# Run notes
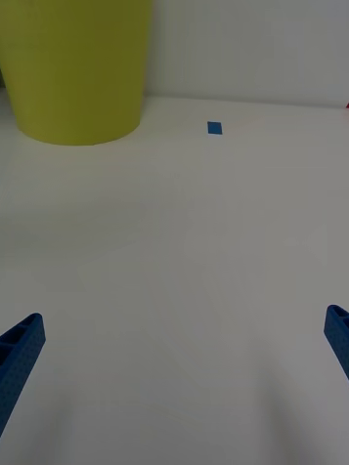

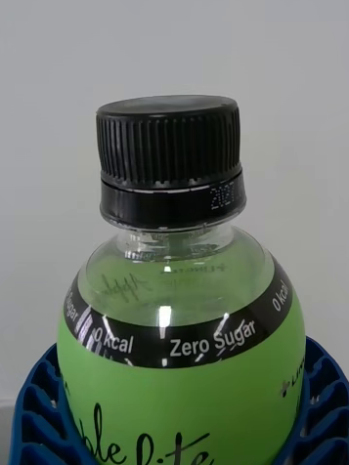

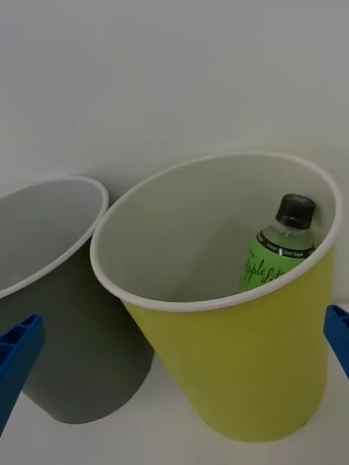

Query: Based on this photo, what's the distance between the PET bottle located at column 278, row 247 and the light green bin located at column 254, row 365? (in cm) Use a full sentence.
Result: The segment joining the PET bottle located at column 278, row 247 and the light green bin located at column 254, row 365 has a length of 10.1 centimetres.
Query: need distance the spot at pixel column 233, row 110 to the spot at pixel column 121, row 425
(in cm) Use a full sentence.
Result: The segment joining the spot at pixel column 233, row 110 and the spot at pixel column 121, row 425 has a length of 36.2 centimetres.
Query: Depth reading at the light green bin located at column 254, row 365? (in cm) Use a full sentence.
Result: The light green bin located at column 254, row 365 appears at a camera distance of 29.3 centimetres.
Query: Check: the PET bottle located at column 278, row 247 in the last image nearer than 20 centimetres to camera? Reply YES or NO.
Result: NO
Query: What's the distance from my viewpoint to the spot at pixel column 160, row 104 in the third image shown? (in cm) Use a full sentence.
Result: The distance between the lens and the spot at pixel column 160, row 104 in the third image shown is 37.8 centimetres.
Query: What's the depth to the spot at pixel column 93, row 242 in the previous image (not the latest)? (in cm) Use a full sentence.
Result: Measured from the camera, the spot at pixel column 93, row 242 in the previous image (not the latest) is 28.0 centimetres away.
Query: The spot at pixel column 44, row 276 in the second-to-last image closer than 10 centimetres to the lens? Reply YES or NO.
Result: NO
